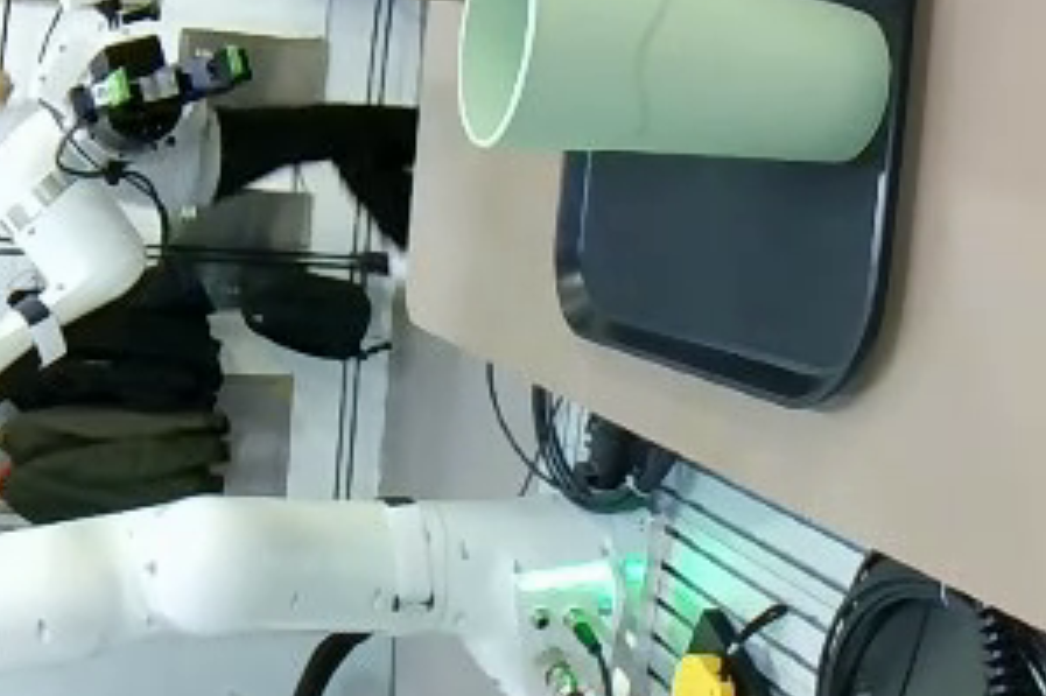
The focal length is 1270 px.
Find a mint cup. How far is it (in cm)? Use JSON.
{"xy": [596, 47], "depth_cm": 43.4}
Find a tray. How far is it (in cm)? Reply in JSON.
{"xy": [736, 274], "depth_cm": 61.0}
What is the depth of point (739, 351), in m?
0.603
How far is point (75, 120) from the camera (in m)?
1.004
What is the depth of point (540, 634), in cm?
101.2
